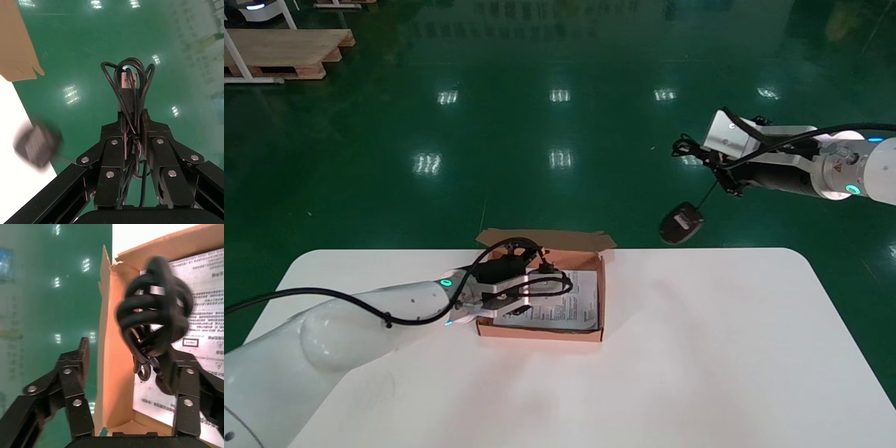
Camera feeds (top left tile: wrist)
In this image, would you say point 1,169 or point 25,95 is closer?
point 1,169

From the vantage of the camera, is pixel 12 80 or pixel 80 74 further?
pixel 80 74

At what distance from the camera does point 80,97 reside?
0.612m

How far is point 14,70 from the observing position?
1.432 feet

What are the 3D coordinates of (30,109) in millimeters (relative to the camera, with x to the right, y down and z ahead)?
(-191, -6, 488)

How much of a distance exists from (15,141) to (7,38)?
220 millimetres

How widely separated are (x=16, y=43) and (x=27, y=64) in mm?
50

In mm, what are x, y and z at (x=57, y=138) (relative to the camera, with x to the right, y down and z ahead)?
(-136, 66, 513)

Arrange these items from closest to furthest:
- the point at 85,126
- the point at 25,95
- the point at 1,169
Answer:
1. the point at 1,169
2. the point at 25,95
3. the point at 85,126

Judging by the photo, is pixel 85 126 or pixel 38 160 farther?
pixel 85 126

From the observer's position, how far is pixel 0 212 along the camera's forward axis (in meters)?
0.379

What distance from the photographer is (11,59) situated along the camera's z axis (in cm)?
43.7

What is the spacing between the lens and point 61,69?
59.3cm

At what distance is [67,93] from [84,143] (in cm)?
14.9

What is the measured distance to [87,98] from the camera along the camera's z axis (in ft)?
2.065

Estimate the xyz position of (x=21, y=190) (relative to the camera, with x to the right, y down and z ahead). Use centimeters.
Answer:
(-18.2, 15.9, 41.4)

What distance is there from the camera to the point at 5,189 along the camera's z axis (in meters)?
0.392

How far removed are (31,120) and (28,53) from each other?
6.48 inches

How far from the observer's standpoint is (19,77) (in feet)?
1.459

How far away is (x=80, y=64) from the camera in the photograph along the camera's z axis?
65.2 centimetres

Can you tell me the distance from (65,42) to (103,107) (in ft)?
0.775

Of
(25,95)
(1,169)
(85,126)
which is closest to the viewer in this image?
(1,169)

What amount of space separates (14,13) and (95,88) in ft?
0.970
